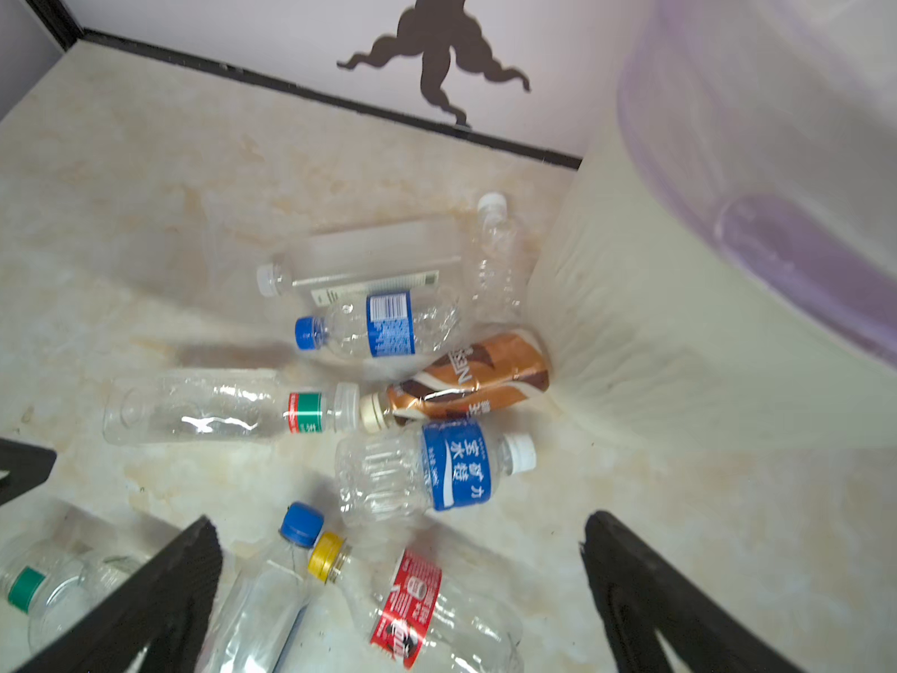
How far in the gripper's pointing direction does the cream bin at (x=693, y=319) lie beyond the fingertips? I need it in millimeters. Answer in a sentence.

The approach depth from the fingertips to the cream bin at (x=693, y=319) is about 92 millimeters.

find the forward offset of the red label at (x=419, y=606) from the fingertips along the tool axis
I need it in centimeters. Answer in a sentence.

Depth-wise, along the approach, the red label at (x=419, y=606) lies in front of the fingers by 8.4 centimeters.

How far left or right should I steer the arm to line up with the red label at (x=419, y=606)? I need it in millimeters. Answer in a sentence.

Relative to the jaws, the side-to-side position of the red label at (x=419, y=606) is 15 millimeters to the right.

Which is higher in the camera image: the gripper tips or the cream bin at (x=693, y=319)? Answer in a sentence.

In the camera image, the cream bin at (x=693, y=319) appears higher than the gripper tips.

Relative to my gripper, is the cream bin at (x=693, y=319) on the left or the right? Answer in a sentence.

The side of the gripper that the cream bin at (x=693, y=319) is on is the right.

